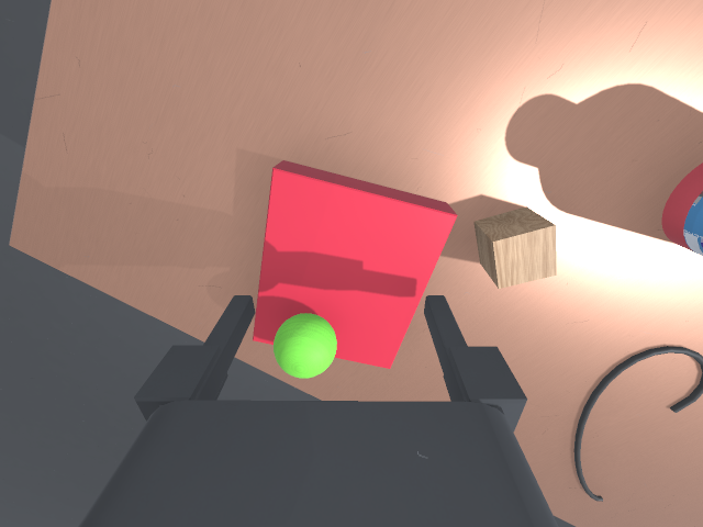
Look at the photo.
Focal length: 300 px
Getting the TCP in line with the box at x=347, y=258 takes one centimetre to the right and two centimetres up.
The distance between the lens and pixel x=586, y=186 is eighteen centimetres.
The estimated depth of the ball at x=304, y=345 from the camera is seventeen centimetres.
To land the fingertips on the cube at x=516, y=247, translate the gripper ten centimetres to the right, four centimetres up and one centimetre forward.
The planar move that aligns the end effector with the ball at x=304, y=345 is two centimetres to the left and two centimetres down.
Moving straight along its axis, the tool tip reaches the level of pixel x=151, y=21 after four centimetres.
